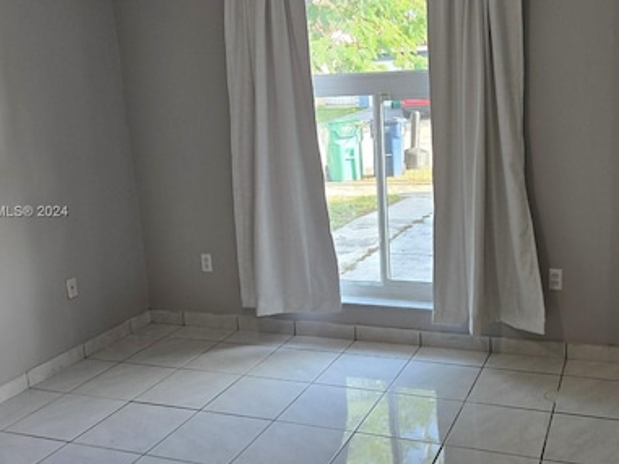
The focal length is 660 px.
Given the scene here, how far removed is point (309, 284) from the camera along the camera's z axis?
3.77m

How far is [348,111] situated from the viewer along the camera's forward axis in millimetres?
3676

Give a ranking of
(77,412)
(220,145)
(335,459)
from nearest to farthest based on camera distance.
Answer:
1. (335,459)
2. (77,412)
3. (220,145)

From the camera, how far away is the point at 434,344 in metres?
3.64

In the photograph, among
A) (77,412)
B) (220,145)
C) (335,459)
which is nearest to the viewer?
(335,459)

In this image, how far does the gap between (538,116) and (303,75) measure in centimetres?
124

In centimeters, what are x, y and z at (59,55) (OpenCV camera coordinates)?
(-133, -95, 367)

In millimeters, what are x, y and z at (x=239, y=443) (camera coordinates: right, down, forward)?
(-286, 890, 2845)

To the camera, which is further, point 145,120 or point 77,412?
point 145,120

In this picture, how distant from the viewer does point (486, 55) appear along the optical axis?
3.05 metres

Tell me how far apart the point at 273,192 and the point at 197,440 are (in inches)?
54.6

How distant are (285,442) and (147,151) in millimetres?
2086

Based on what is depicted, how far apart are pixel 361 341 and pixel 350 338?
75 millimetres

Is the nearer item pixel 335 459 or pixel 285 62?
pixel 335 459

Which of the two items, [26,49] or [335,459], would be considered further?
[26,49]

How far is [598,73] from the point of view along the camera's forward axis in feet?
9.69

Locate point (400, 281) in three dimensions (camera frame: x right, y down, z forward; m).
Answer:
(0.53, 0.29, 3.80)

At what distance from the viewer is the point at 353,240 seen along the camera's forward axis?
3.91 meters

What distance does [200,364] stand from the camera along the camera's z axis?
3710mm

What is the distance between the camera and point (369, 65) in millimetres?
3540

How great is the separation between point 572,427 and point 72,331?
2.71m

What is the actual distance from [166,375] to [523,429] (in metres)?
1.87

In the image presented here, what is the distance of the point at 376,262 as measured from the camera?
387 centimetres
